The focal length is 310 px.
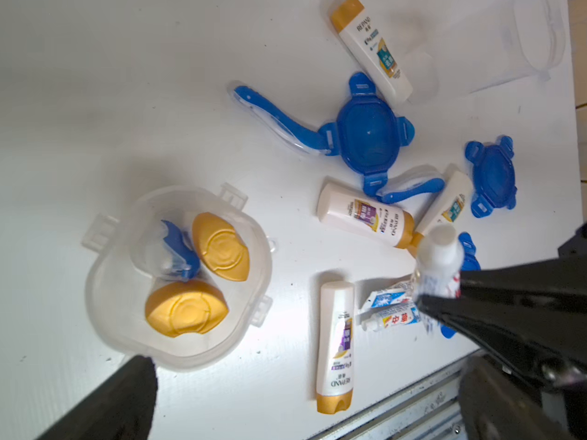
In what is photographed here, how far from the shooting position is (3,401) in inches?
9.28

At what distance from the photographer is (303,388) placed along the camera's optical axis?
1.081 ft

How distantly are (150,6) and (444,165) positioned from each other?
14.29 inches

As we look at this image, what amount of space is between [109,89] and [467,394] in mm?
289

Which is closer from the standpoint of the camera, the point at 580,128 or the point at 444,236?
the point at 444,236

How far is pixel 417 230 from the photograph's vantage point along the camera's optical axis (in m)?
0.366

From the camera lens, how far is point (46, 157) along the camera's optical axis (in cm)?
23.5

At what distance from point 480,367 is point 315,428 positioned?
30.1 centimetres

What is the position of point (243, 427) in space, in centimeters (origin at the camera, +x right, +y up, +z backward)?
(-4.6, -18.0, -30.6)

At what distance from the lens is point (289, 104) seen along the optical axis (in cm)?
30.6

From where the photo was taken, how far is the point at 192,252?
0.593 ft

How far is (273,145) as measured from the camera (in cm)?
30.2

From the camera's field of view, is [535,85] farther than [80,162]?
Yes

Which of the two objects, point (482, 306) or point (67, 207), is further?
point (67, 207)

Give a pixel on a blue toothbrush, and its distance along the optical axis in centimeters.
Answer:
[177, 251], 17.7 centimeters

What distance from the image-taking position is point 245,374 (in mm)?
305

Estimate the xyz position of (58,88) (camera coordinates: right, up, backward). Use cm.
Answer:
(-17.5, 9.3, -23.4)

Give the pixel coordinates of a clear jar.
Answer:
[104, 304]

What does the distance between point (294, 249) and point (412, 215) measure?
0.161 m
